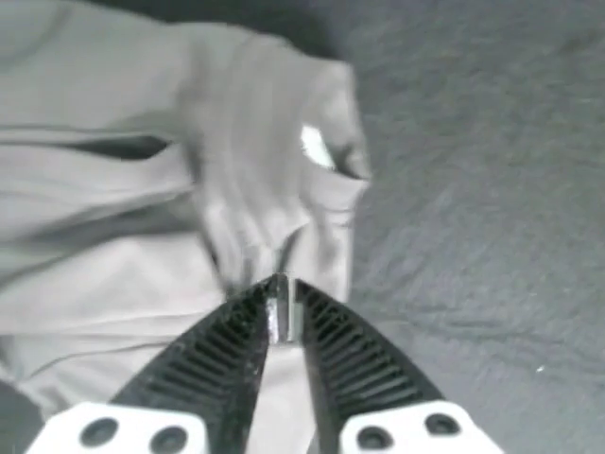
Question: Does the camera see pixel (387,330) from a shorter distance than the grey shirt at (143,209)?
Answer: No.

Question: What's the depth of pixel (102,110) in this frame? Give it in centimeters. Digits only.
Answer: 15.0

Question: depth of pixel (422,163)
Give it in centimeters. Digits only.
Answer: 16.2

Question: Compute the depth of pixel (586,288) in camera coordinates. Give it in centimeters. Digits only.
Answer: 18.0

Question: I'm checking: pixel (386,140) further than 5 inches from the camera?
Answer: Yes.

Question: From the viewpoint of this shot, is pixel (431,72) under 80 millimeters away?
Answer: No.

